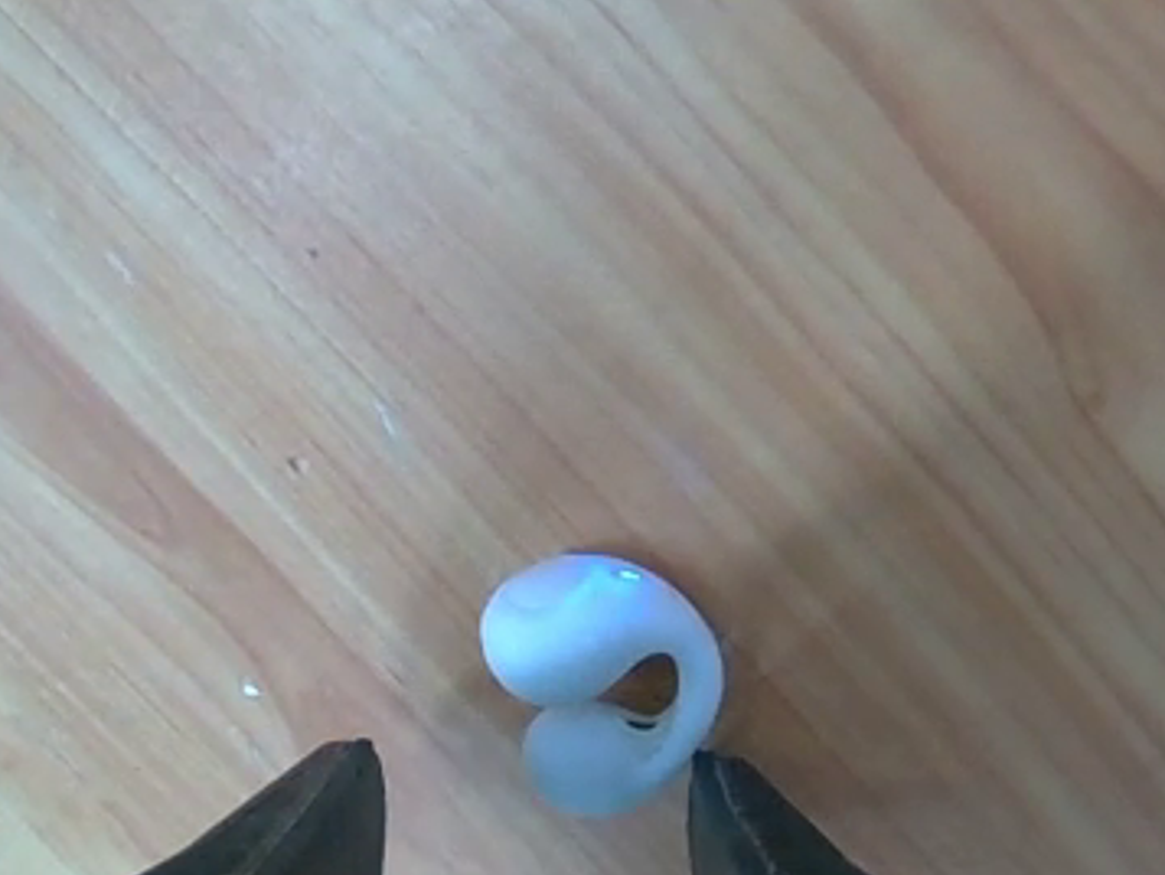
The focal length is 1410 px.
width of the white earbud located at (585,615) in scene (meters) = 0.020
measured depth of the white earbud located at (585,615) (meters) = 0.139
